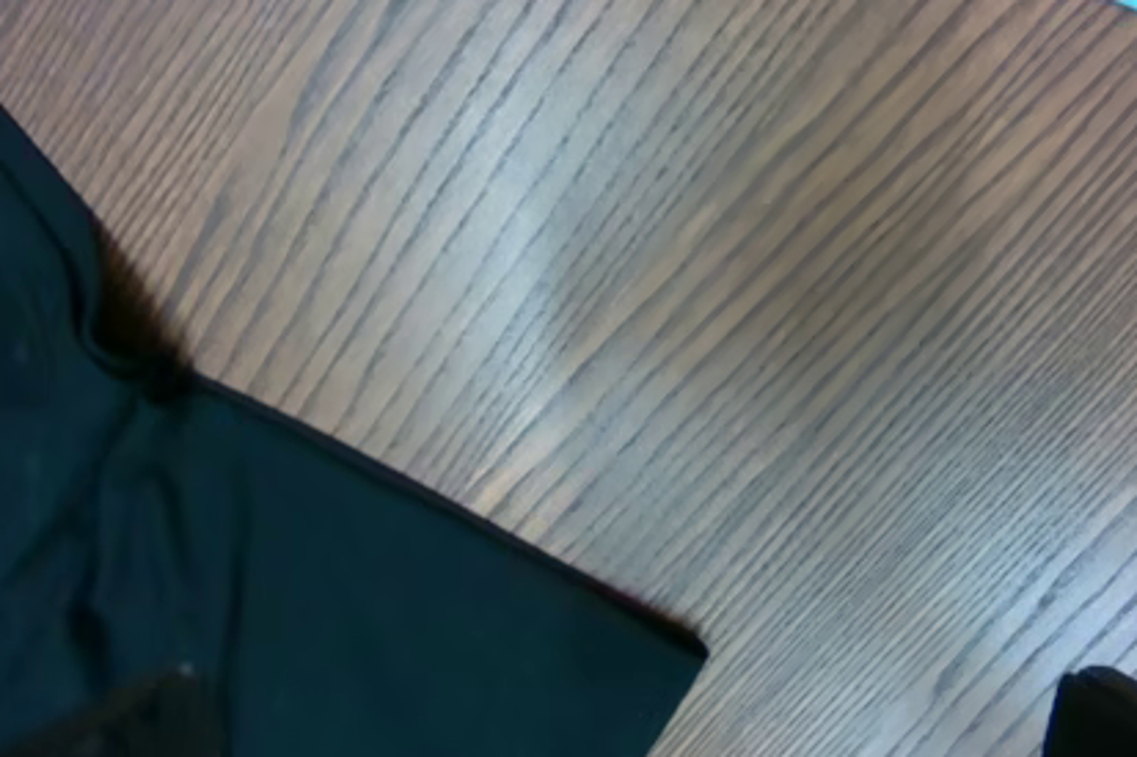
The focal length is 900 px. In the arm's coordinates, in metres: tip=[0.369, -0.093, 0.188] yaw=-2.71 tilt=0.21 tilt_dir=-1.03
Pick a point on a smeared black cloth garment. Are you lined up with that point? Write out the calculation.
Smeared black cloth garment: pixel (53, 524)
Where the gripper would land: (648, 362)
Offset right in the image: about -0.206 m
Offset up in the image: about -0.060 m
Image right, in the arm's axes = (cos(yaw), sin(yaw)) = (cos(-2.71), sin(-2.71)) = (-0.908, -0.418)
Image up, in the arm's axes = (-sin(yaw), cos(yaw)) = (0.418, -0.908)
Move = offset right * image right + offset up * image up = -0.206 * (-0.908, -0.418) + (-0.060) * (0.418, -0.908) = (0.162, 0.141) m
Target = tip + move = (0.369, -0.093) + (0.162, 0.141) = (0.531, 0.048) m
Distance to move = sqrt(0.162^2 + 0.141^2) = 0.215 m
Lined up (within 0.02 m)? 0.215 >= 0.02, so no
